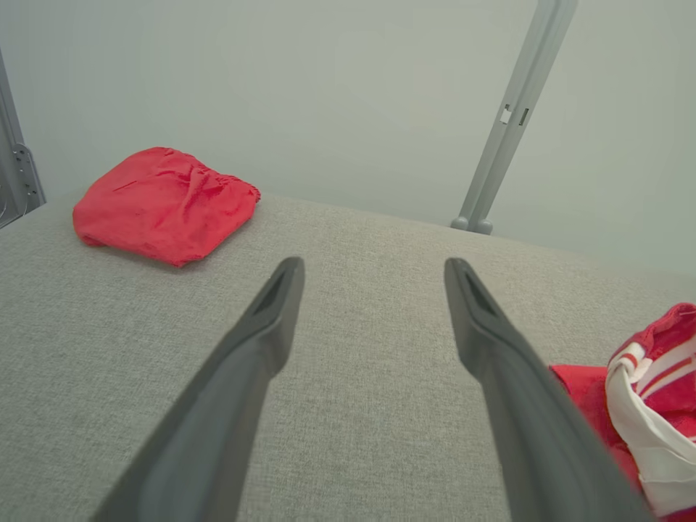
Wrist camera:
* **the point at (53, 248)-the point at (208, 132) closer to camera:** the point at (53, 248)
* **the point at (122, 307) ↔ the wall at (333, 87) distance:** 519 mm
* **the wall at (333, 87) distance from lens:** 626 mm
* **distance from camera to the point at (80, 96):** 628 mm
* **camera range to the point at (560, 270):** 422 mm
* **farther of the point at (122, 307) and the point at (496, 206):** the point at (496, 206)
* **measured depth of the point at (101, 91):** 624 mm
